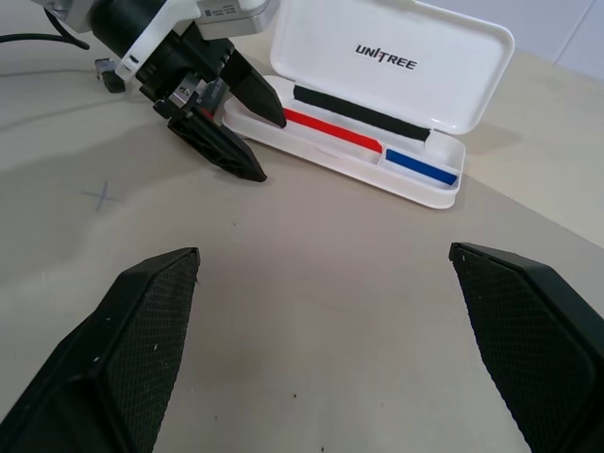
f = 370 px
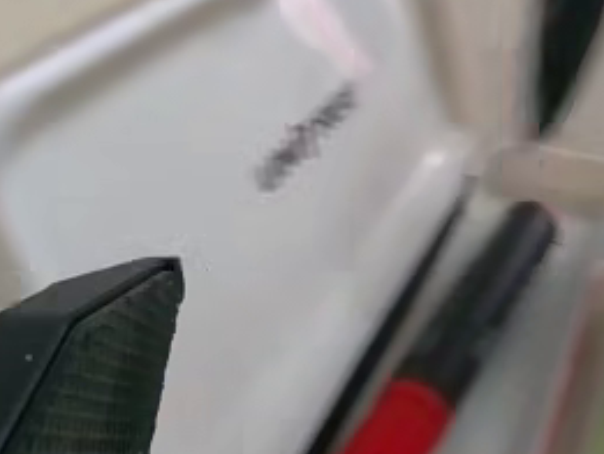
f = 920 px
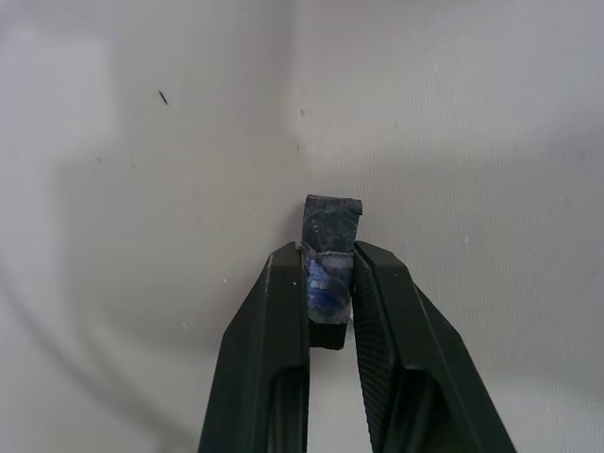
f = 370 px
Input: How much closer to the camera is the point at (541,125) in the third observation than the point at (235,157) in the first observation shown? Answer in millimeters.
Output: 165 millimetres
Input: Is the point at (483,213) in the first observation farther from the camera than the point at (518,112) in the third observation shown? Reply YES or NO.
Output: YES
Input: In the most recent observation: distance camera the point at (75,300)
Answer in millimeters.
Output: approximately 135 millimetres
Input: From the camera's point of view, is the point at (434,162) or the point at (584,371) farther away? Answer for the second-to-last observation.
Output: the point at (434,162)
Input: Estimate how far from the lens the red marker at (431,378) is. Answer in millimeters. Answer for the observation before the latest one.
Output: approximately 220 millimetres
